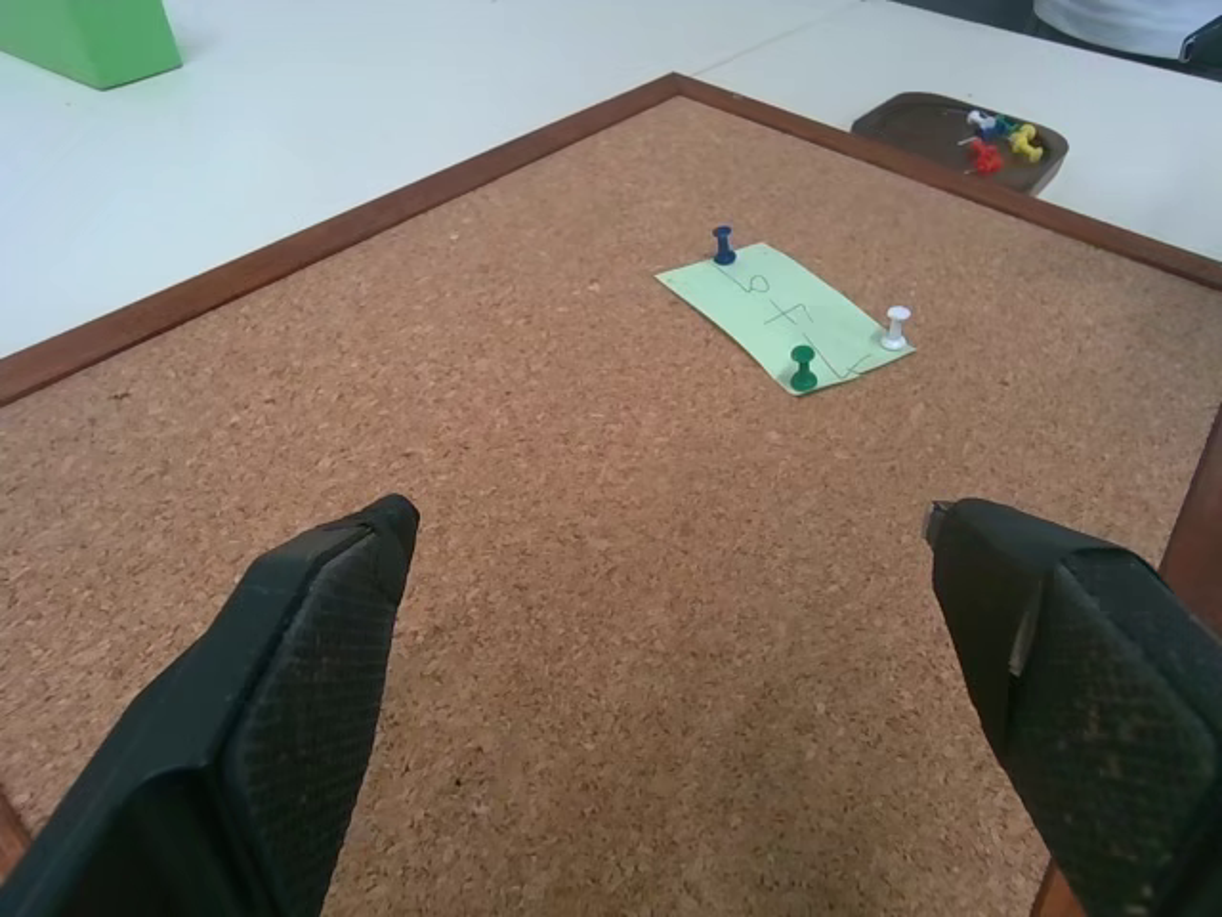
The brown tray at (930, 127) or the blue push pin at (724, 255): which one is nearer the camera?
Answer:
the blue push pin
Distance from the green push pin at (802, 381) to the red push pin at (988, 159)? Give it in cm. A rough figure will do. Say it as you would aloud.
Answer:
twenty-one centimetres
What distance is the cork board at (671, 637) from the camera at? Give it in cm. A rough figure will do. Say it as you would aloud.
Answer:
sixteen centimetres
